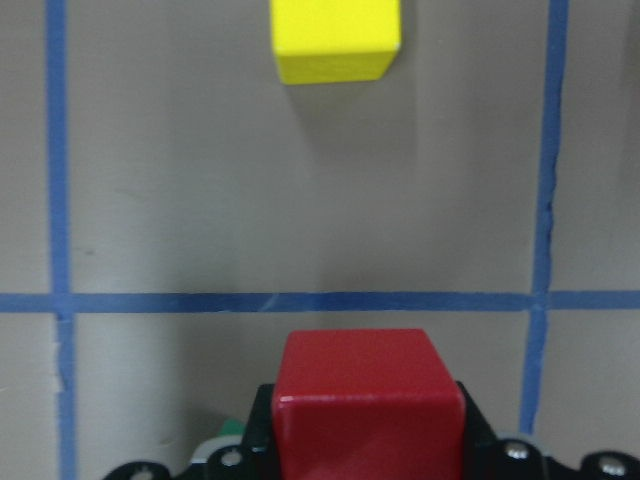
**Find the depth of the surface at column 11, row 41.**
222 millimetres

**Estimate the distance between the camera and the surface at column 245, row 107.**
227 millimetres

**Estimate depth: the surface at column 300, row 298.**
236 millimetres

